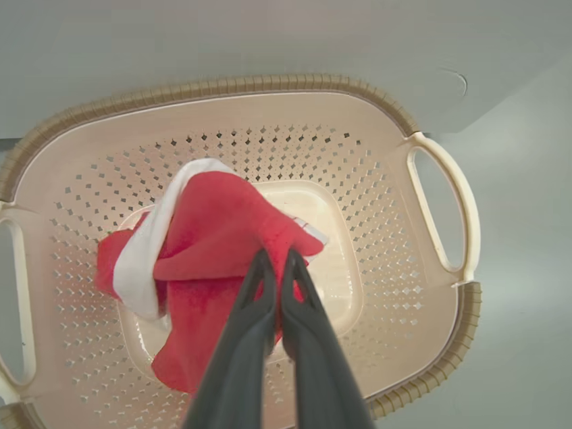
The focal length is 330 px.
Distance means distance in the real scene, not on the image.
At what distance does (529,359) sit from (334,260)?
0.248 metres

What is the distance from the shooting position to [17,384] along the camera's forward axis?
17.3 centimetres

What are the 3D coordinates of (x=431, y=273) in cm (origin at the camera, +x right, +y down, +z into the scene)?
(9.4, 3.9, 21.7)

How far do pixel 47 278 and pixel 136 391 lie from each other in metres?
0.107

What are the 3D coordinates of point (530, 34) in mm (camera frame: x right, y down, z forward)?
(177, -130, 229)

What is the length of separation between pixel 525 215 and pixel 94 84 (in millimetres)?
481

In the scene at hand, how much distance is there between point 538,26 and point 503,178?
0.241m

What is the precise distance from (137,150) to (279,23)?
0.133 meters

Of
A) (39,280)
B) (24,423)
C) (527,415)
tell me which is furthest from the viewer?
(527,415)

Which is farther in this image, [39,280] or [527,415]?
[527,415]

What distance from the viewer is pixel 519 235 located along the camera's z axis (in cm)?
40.1

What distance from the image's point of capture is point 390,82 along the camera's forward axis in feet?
0.875

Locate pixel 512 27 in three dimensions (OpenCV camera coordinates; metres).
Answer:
(0.156, -0.129, 0.219)

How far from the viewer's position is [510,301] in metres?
0.372

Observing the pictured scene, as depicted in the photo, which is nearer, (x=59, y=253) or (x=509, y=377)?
(x=59, y=253)

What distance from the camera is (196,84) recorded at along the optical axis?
0.222 metres

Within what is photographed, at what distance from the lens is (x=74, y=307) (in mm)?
243

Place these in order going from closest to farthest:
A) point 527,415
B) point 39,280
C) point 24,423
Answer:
1. point 24,423
2. point 39,280
3. point 527,415

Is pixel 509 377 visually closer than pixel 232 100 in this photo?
No

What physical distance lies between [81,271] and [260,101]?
0.190 m

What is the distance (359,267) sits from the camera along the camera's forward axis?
0.970 ft

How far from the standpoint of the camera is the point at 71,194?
239 millimetres

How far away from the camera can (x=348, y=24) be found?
20.1 centimetres
